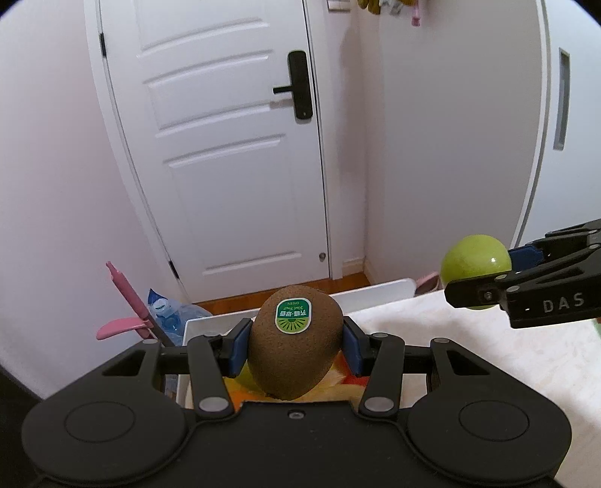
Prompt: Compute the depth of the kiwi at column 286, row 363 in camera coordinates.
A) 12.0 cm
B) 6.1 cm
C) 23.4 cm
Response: A) 12.0 cm

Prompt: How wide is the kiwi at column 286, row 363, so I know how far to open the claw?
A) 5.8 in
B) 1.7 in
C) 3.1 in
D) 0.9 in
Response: B) 1.7 in

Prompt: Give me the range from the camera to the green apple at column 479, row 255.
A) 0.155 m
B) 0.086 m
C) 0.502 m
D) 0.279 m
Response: A) 0.155 m

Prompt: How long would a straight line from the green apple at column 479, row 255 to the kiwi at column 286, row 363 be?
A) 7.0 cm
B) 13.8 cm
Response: B) 13.8 cm

